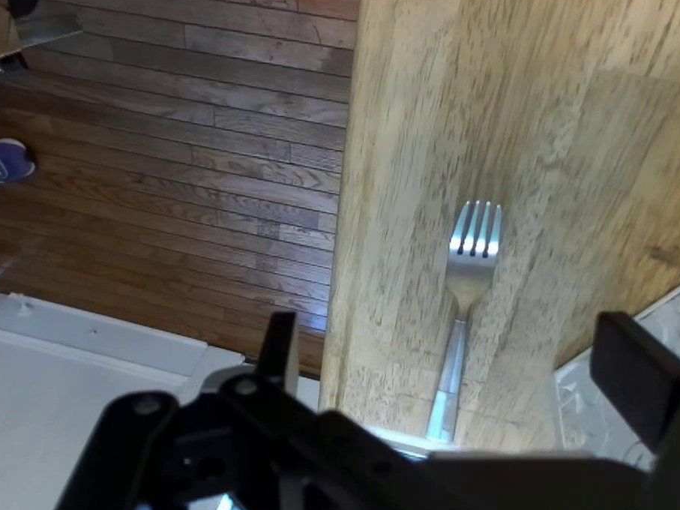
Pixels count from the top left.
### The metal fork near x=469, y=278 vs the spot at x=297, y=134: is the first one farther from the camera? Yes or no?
No

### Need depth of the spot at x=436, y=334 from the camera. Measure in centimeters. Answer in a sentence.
The z-distance from the camera to the spot at x=436, y=334 is 34.7 cm.

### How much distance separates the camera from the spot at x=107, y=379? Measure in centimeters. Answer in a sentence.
The spot at x=107, y=379 lies at roughly 178.9 cm from the camera.

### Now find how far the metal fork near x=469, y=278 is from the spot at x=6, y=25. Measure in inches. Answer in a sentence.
The metal fork near x=469, y=278 lies at a distance from the spot at x=6, y=25 of about 14.0 in.

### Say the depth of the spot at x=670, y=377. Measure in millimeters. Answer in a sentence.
The estimated depth of the spot at x=670, y=377 from the camera is 124 mm.

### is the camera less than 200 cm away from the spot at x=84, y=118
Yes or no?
Yes

